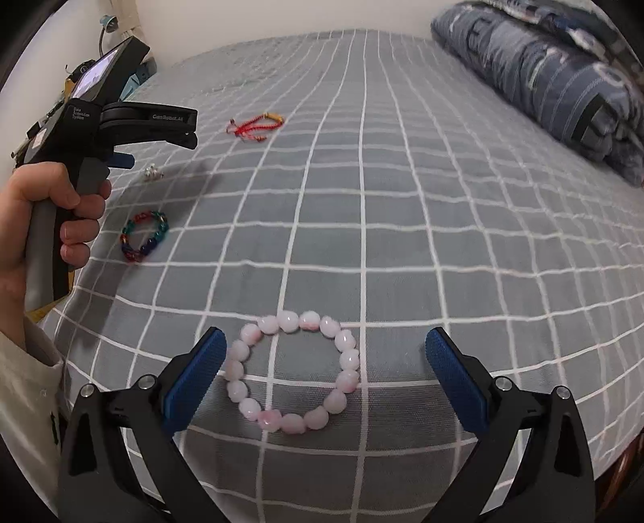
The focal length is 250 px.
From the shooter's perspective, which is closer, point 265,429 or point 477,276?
point 265,429

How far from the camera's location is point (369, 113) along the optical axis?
0.970ft

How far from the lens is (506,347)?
0.393ft

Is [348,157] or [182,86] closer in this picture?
[348,157]

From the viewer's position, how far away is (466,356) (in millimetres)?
82

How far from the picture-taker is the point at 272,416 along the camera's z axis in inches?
4.02

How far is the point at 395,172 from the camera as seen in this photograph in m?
0.212

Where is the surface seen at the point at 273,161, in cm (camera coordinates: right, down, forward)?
(-5.6, -10.1, 23.0)

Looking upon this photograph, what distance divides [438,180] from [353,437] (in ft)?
0.700

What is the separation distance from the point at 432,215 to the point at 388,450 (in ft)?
0.545

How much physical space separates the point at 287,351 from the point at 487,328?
12.2cm

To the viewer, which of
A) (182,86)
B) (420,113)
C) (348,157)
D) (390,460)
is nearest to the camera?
(390,460)

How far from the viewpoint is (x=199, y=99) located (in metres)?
0.454

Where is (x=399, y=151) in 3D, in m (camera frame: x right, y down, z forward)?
(0.072, -0.114, 0.231)

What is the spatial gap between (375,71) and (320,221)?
56.8 centimetres

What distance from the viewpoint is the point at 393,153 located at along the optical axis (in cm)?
23.0

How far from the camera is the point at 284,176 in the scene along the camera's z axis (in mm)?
215
